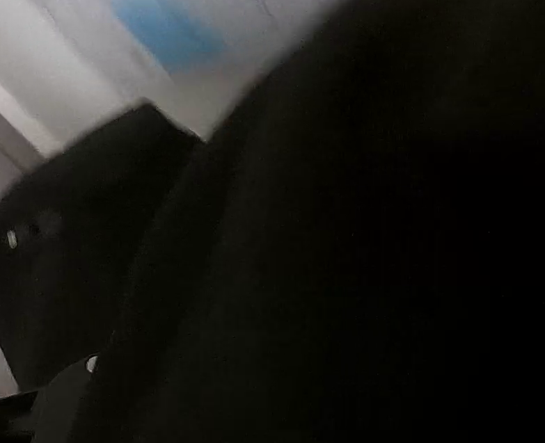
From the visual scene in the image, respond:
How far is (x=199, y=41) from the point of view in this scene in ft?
1.121

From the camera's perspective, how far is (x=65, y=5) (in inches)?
16.10

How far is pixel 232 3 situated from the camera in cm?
27.7

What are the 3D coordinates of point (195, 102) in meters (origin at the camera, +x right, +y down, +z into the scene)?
(-0.083, -0.130, 0.449)

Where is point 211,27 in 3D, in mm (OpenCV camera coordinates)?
(-46, -156, 316)

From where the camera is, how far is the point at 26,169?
108.3 cm

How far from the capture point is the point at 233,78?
36.8cm

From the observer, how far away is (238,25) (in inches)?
11.64

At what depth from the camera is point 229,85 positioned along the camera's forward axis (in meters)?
0.379

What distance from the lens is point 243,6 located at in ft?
0.900

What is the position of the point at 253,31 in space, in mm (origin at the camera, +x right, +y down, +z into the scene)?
(-11, -140, 294)

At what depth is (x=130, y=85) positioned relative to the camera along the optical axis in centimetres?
51.3
